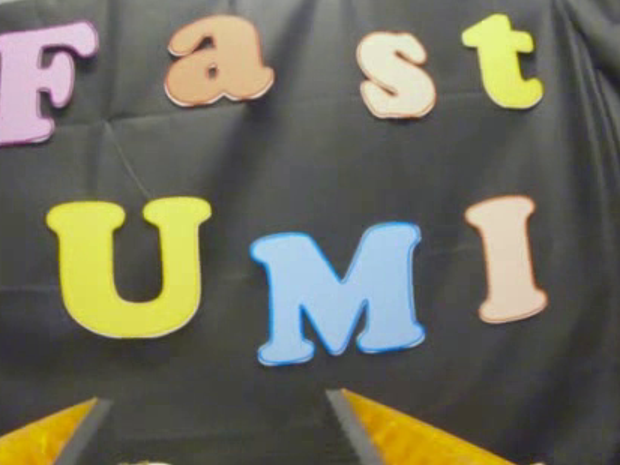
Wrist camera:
Depth to the point at (255, 309), please. In centimeters, please.
Answer: It's 100.1 centimetres away.
Could you estimate how far the point at (146, 162) is from the camera in centimeters?
Answer: Depth: 99.8 centimetres.
Give the depth of the point at (317, 245) relative to the camera. In centimeters, please.
Answer: Close to 96.9 centimetres.
distance from camera to the point at (267, 221) in centimeters?
Answer: About 99.1 centimetres.
Distance from the point at (267, 221) to the point at (306, 234) in centimeters?
Answer: Estimated: 8.9 centimetres.
How far does the camera sit from the point at (45, 152) in centimeters?
Answer: That's 98.1 centimetres.
